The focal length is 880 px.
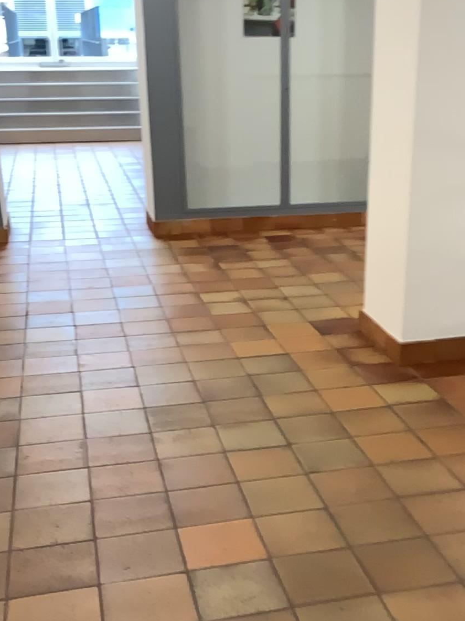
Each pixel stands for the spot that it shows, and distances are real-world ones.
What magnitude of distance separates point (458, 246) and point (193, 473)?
173cm

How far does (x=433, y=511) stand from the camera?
9.26 ft

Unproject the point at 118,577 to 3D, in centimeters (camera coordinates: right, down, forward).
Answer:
(-33, 77, 252)

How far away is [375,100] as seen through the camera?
4.19 metres

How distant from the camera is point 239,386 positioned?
389cm

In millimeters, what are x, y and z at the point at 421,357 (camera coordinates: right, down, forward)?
(897, 223, 4119)

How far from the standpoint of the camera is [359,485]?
300 centimetres

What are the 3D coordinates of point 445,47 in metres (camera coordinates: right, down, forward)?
(0.90, -1.11, 3.75)

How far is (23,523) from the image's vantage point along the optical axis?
9.25ft

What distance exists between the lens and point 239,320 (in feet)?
15.6

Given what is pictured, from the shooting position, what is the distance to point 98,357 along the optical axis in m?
4.27

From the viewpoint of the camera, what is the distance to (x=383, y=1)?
13.3 ft

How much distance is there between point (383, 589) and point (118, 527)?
2.87 ft

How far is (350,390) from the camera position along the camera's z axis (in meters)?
3.81
